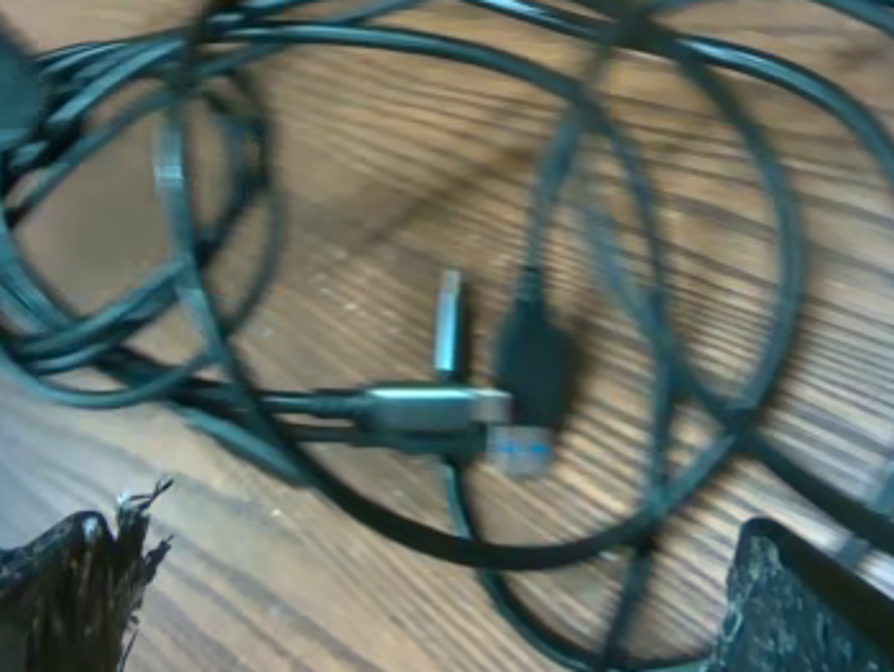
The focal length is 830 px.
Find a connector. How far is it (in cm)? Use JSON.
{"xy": [535, 374], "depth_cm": 18.8}
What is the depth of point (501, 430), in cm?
18.9
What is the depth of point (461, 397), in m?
0.19
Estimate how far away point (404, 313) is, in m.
0.24
